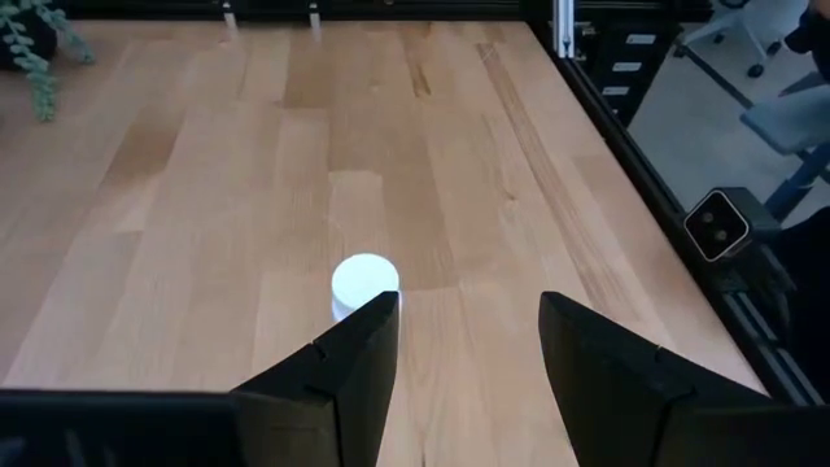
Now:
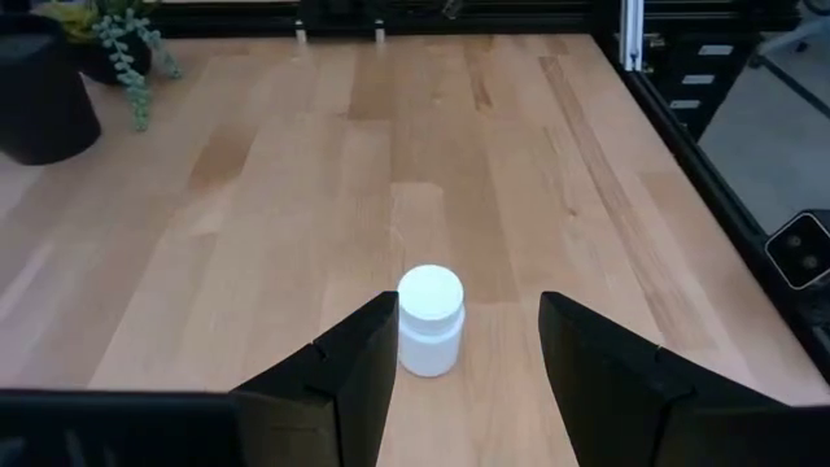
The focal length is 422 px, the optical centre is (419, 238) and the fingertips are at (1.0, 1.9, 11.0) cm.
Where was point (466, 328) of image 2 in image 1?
[406, 315]
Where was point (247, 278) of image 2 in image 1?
[175, 276]
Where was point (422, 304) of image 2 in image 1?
[357, 292]
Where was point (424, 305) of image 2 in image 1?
[360, 293]
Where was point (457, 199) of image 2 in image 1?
[396, 186]
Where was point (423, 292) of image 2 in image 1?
[360, 280]
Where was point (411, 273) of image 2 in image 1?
[347, 261]
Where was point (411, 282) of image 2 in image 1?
[347, 270]
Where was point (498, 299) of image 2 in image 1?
[438, 284]
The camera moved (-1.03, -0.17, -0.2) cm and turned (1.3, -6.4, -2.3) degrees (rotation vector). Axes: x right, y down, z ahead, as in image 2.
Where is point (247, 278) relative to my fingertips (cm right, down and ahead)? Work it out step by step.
Same point in image 1: (175, 276)
Lens distortion: small
Corrected for the turn = (175, 276) rotated by (-1.3, 6.4, 2.3) degrees = (232, 275)
Disparity in x = 232 − 247 = -15 px
Pixels from centre = 232 − 419 = -187 px
Depth = (focal length × move right − pixels from centre × move ahead) / disparity = (422 × (-1.03) − (-187) × (-0.2)) / (-15) = (-434.66 − 37.4) / (-15) = -472.06 / (-15) = 31.5 cm
Right of the camera = (x − centre x) × depth / focal length = (247 − 419) × 31.5 / 422 = -12.8 cm
Down from the camera = (y − centre y) × depth / focal length = (278 − 238) × 31.5 / 422 = 3.0 cm
Offset = (right, down, depth) − fingertips = (-12.8, 3.0, 31.5) − (1.0, 1.9, 11.0) = (-13.8, 1.1, 20.5) cm
Is that point where the fingertips would close? no
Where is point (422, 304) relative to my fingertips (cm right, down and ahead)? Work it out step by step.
Same point in image 1: (357, 292)
Lens distortion: small
Corrected for the turn = (357, 292) rotated by (-1.3, 6.4, 2.3) degrees = (402, 300)
Disparity in x = 402 − 422 = -20 px
Pixels from centre = 402 − 419 = -17 px
Depth = (focal length × move right − pixels from centre × move ahead) / disparity = (422 × (-1.03) − (-17) × (-0.2)) / (-20) = (-434.66 − 3.4) / (-20) = -438.06 / (-20) = 21.9 cm
Right of the camera = (x − centre x) × depth / focal length = (422 − 419) × 21.9 / 422 = 0.2 cm
Down from the camera = (y − centre y) × depth / focal length = (304 − 238) × 21.9 / 422 = 3.4 cm
Offset = (right, down, depth) − fingertips = (0.2, 3.4, 21.9) − (1.0, 1.9, 11.0) = (-0.8, 1.5, 10.9) cm
Is that point where the fingertips would close? no
